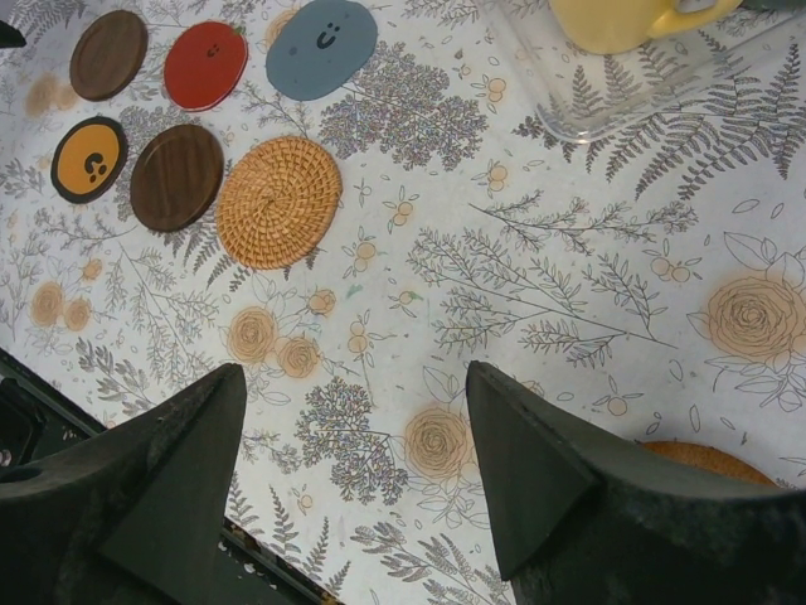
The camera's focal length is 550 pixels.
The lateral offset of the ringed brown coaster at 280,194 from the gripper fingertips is 5.4 centimetres left.
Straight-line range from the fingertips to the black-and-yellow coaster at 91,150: 43.6 centimetres.
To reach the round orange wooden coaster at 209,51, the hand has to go left.
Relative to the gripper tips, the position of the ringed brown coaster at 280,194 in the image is higher.
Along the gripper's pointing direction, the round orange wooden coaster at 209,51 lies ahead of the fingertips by 36.7 centimetres.
